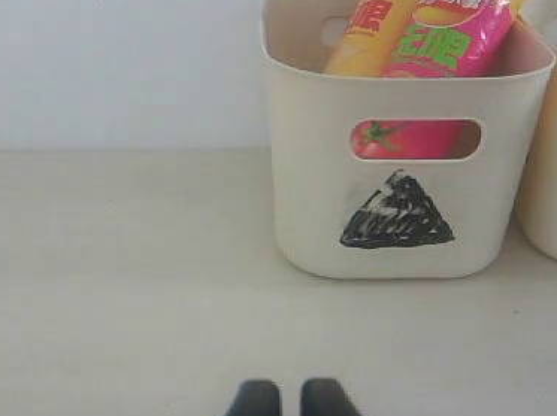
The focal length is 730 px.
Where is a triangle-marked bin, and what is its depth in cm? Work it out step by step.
Location: (353, 216)
Edge pixels: (272, 131), (532, 131)
Size in the image = 532 - 272 = 260 px
Actual size ≈ 15.6 cm
Depth = focal length · actual size / size in the image = 730 · 15.6 / 260 = 43.8 cm
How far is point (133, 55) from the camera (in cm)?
63.4
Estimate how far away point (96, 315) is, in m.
0.461
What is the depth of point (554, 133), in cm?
47.1
